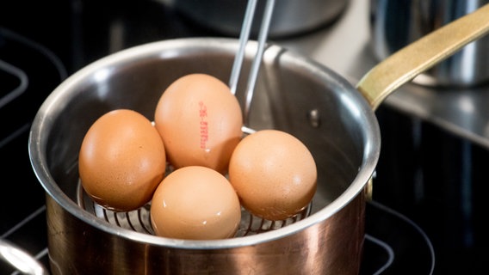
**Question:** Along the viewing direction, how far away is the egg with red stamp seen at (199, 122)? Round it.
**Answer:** 60 cm

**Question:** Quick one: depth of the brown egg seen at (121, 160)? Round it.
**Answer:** 58 cm

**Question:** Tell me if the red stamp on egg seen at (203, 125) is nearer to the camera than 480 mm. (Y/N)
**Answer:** N

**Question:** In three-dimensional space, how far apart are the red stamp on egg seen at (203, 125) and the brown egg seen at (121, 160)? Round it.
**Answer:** 5 cm

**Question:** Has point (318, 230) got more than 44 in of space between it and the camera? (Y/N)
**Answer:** N

